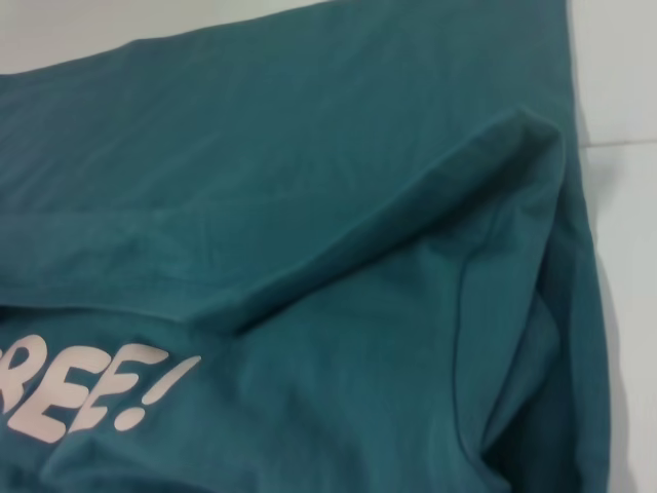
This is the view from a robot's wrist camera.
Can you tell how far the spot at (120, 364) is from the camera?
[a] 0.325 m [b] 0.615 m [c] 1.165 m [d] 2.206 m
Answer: [a]
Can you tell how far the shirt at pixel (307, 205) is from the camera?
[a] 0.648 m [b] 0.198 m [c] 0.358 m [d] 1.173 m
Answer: [c]
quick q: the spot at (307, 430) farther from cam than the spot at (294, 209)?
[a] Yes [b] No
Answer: [b]
